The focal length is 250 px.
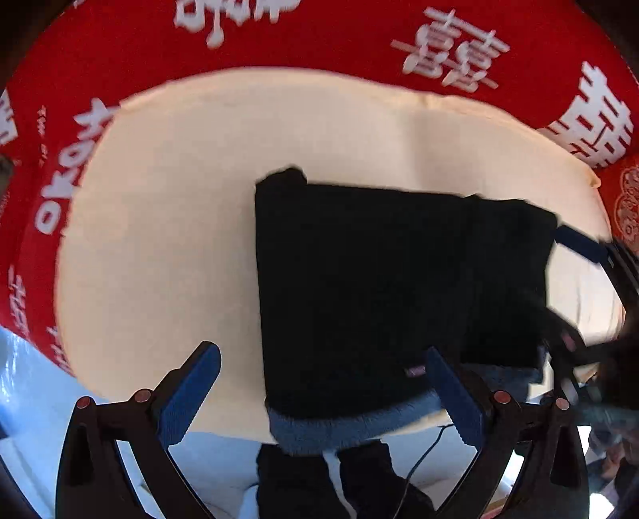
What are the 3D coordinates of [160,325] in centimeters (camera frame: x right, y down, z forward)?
(-18.5, 6.1, 23.7)

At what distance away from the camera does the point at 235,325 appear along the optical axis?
24.4cm

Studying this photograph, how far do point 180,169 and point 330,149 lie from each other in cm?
19.6

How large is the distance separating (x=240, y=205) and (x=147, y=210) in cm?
13.5

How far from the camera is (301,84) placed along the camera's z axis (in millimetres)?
284

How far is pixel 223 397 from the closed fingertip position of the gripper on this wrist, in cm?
18.8

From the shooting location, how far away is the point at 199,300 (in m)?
0.24

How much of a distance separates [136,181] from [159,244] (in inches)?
4.59

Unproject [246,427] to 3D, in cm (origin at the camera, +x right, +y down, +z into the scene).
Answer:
(-8.5, 17.8, 23.4)

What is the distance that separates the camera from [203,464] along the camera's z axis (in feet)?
2.15

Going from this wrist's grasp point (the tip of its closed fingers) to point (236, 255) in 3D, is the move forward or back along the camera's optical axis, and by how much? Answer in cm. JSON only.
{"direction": "forward", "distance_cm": 12.4}

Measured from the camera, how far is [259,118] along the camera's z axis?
275 mm

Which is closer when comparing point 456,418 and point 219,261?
point 456,418

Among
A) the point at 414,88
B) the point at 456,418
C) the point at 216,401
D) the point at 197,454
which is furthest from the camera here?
the point at 197,454

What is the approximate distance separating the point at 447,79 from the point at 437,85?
0.02 metres

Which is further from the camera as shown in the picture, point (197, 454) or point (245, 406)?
point (197, 454)

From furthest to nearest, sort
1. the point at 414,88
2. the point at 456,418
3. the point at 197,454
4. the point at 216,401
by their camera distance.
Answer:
the point at 197,454
the point at 414,88
the point at 216,401
the point at 456,418

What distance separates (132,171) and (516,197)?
1.906 feet

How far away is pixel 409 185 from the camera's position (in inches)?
10.89

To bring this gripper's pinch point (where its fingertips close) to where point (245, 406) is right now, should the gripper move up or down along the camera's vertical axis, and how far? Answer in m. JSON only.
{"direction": "down", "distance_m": 0.115}

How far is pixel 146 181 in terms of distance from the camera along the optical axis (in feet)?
0.85

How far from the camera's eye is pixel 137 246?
0.25 m

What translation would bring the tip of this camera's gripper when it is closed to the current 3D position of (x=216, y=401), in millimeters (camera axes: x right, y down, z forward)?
(-120, 113, 107)

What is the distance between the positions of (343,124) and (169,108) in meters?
0.28

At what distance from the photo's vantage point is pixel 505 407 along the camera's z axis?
0.175ft

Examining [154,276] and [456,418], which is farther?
[154,276]

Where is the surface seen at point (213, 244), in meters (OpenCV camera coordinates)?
(-0.118, -0.030, 0.254)
